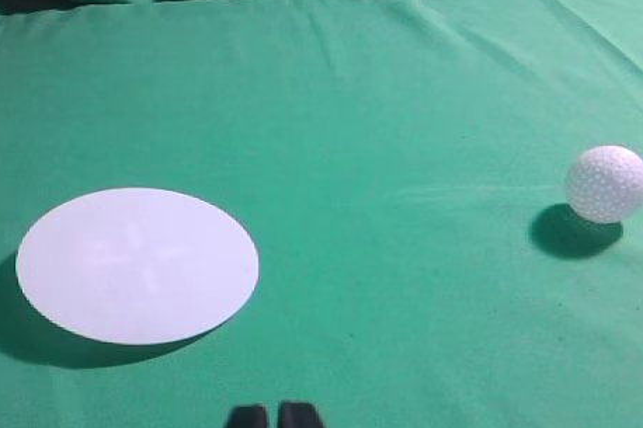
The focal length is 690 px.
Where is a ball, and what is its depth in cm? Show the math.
Position in the image: (607, 184)
Endpoints: (604, 147), (611, 224)
Size in the image = sqrt((611 - 604)**2 + (224 - 147)**2) = 77 px
True size ~ 4.0 cm
Depth = focal length * true size / size in the image = 690 * 4.0 / 77 = 35.8 cm
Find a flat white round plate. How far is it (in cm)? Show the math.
Position in the image: (139, 265)
Endpoints: (16, 266), (259, 266)
Size in the image = 259 - 16 = 243 px
True size ~ 11.9 cm
Depth = focal length * true size / size in the image = 690 * 11.9 / 243 = 33.8 cm
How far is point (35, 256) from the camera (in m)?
0.345
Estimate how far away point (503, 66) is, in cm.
53.8
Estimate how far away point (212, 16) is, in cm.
64.0
